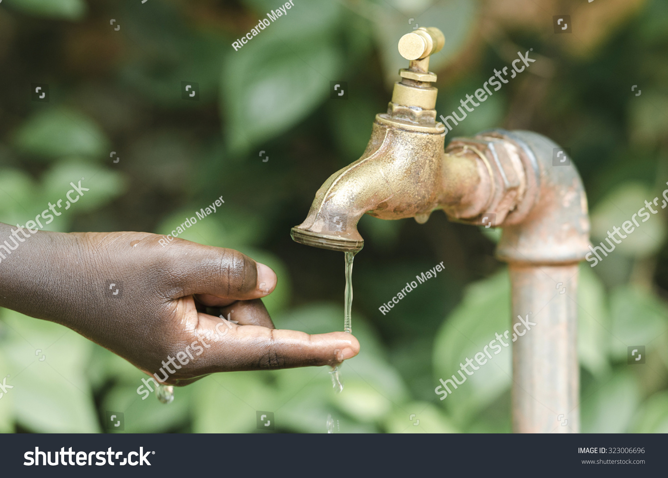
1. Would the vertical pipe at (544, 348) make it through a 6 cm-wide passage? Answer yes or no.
yes
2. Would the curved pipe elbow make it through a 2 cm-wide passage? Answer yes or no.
no
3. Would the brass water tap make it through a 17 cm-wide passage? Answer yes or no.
yes
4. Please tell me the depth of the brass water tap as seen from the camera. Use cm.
The depth is 34.0 cm.
